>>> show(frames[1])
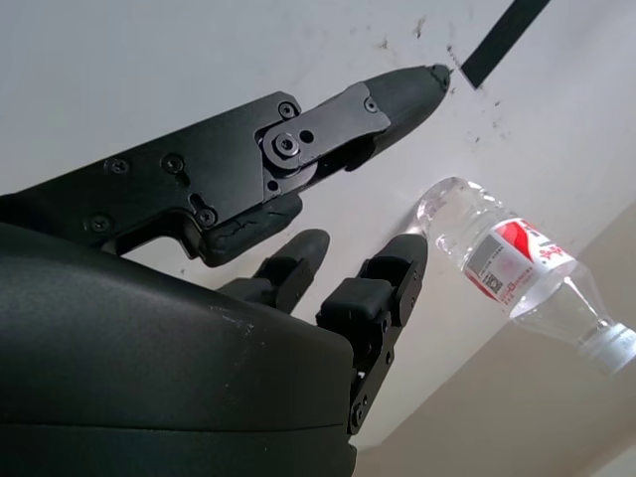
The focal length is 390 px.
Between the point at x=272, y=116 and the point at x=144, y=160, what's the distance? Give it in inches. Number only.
1.1

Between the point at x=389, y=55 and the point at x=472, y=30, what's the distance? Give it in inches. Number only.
2.5

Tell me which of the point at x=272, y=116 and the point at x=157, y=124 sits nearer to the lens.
point at x=272, y=116

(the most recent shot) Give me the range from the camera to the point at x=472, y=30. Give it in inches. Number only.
9.5

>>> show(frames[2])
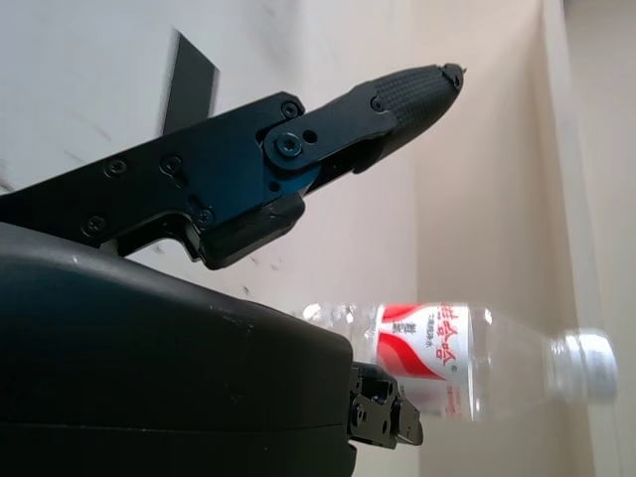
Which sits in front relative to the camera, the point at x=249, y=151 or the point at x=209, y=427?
point at x=209, y=427

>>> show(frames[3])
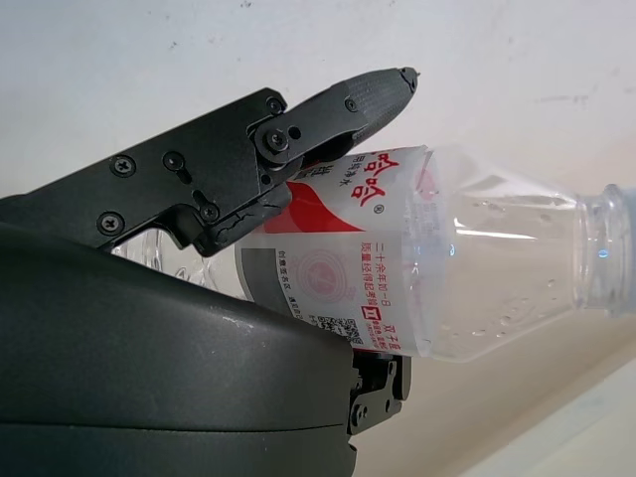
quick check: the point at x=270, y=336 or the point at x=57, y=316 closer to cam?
point at x=57, y=316

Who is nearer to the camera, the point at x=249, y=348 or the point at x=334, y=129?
point at x=249, y=348

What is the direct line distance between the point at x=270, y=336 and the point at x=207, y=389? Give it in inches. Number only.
0.5

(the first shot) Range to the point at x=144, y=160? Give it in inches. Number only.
2.9

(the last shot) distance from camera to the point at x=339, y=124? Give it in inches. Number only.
3.6

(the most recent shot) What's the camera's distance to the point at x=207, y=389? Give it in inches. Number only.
2.4

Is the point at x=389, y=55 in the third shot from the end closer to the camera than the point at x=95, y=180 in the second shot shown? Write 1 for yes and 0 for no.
0

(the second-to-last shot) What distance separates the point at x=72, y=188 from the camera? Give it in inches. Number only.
2.6

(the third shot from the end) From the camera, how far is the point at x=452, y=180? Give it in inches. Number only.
12.8

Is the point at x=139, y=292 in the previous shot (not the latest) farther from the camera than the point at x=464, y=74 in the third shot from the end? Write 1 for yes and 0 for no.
0

